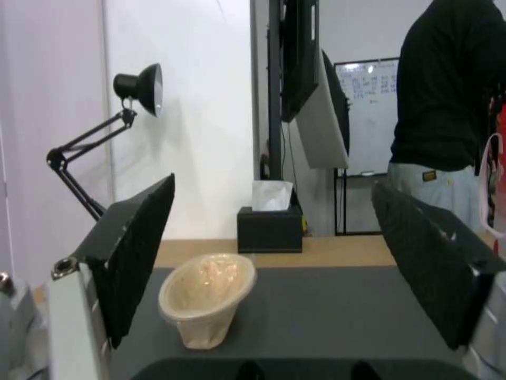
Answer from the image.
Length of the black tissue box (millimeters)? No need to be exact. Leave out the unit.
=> 196
